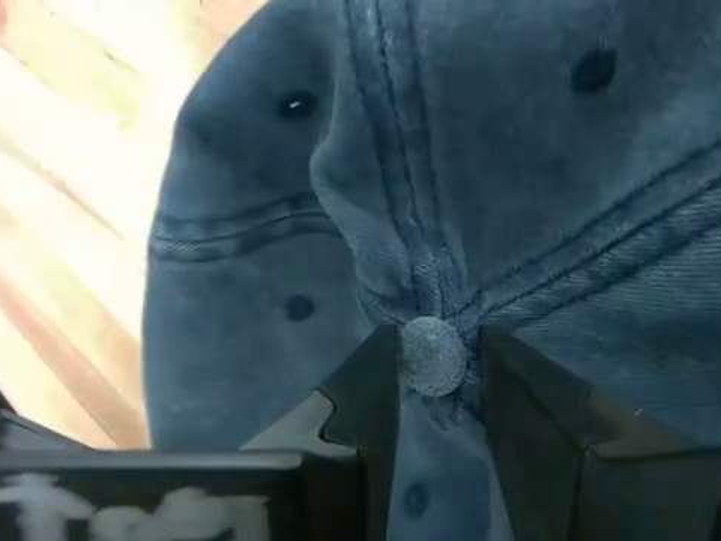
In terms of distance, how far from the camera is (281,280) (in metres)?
0.15

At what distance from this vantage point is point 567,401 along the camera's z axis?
0.07 metres

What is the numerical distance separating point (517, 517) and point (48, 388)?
362 millimetres

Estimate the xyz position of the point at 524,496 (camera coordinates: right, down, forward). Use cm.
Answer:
(2.7, 3.6, 7.6)

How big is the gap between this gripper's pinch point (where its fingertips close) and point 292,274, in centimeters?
6.2

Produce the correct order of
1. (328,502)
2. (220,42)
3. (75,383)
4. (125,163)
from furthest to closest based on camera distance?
(75,383) > (125,163) > (220,42) > (328,502)

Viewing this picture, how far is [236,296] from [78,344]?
0.725 feet

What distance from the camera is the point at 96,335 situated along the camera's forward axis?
30.9 centimetres

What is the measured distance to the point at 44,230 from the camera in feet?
1.07

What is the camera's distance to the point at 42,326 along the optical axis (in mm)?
343

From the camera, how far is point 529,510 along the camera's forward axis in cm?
7.4

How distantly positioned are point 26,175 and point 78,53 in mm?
96

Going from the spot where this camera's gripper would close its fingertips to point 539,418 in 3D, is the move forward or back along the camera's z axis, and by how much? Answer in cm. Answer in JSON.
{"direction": "back", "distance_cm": 3.9}

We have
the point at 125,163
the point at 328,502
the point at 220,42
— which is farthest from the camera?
the point at 125,163

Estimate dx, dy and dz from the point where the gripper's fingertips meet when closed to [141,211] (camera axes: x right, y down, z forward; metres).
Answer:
(-0.135, -0.050, 0.162)

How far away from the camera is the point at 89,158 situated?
29.1 cm

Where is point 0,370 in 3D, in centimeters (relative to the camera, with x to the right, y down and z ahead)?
(-26.8, 7.5, 38.6)

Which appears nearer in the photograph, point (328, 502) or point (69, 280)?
point (328, 502)

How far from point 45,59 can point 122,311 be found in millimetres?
156

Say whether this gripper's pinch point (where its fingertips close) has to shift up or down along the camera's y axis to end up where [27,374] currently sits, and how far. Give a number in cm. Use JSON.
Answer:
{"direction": "down", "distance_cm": 5.5}

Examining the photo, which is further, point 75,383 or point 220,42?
point 75,383

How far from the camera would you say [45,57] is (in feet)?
0.99

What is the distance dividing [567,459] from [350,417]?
0.03 metres

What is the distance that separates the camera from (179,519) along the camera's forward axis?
35 mm

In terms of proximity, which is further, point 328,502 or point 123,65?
point 123,65

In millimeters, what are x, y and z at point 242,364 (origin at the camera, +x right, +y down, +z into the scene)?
(-36, 29, 156)

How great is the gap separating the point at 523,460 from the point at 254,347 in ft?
0.32
